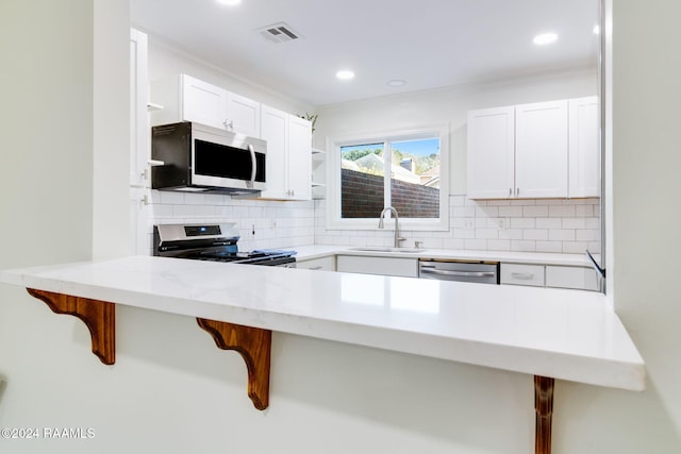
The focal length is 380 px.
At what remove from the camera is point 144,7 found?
238cm

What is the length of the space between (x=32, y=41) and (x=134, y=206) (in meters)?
1.06

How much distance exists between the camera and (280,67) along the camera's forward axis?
3.34 metres

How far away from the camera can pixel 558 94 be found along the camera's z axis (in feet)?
11.1

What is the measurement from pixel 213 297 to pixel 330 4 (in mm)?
2162

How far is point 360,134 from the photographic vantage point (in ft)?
13.9

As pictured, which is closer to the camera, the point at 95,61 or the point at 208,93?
the point at 95,61

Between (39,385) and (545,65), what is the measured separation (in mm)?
3871

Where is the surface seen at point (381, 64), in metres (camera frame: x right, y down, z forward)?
(0.35, -1.37, 3.25)

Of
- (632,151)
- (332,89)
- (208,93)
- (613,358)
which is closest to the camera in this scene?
(613,358)

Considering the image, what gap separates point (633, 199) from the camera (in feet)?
2.17

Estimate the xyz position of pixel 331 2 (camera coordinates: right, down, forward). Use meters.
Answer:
(-0.05, -1.35, 2.31)

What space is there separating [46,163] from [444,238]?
3.28m

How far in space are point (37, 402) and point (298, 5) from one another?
236 cm

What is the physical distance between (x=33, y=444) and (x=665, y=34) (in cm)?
213

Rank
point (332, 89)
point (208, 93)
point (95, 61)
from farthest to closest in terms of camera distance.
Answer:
point (332, 89), point (208, 93), point (95, 61)

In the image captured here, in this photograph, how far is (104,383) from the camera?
1.21 m

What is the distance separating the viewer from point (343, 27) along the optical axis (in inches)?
103

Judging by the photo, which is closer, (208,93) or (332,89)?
(208,93)

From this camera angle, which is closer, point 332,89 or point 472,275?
point 472,275

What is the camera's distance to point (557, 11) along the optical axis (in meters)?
2.38

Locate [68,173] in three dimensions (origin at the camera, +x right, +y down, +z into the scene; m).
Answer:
(-0.93, -0.18, 1.32)

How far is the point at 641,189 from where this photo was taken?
66 centimetres
